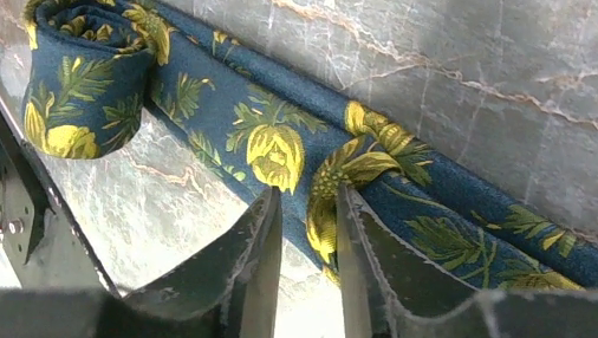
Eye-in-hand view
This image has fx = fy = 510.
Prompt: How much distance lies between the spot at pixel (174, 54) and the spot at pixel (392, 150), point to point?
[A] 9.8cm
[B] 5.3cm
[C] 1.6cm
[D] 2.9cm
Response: A

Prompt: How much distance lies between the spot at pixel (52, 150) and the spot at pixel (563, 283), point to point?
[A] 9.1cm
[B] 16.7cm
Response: B

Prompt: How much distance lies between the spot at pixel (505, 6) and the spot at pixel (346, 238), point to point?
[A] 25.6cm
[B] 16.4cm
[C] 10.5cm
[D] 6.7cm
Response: D

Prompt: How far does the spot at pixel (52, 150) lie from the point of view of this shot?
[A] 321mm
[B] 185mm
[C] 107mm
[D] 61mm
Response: B

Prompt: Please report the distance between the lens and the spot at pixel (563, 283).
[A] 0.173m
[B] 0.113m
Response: B

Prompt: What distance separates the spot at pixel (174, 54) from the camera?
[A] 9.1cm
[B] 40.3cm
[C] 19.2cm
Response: C

